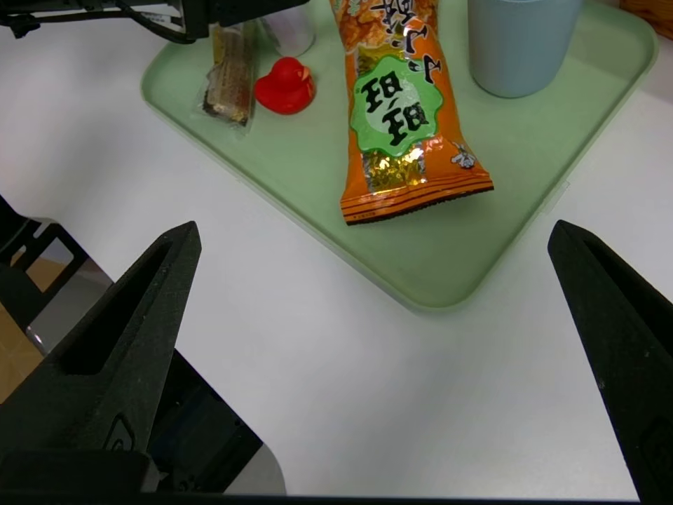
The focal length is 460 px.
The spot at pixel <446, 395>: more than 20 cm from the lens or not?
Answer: Yes
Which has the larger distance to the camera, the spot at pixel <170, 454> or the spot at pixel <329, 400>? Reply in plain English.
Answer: Of the spot at pixel <170, 454> and the spot at pixel <329, 400>, the one with the larger depth is the spot at pixel <170, 454>.
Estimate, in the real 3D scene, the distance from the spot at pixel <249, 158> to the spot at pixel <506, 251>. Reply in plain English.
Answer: The Euclidean distance from the spot at pixel <249, 158> to the spot at pixel <506, 251> measures 22.6 cm.
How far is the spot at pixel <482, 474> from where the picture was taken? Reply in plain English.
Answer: The distance from the camera to the spot at pixel <482, 474> is 28.5 cm.
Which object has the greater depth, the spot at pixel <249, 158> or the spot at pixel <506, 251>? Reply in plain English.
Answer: Comparing the spot at pixel <506, 251> and the spot at pixel <249, 158>, the more distant object is the spot at pixel <249, 158>.
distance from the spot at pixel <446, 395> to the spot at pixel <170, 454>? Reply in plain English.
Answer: The distance of the spot at pixel <446, 395> from the spot at pixel <170, 454> is about 32.0 cm.
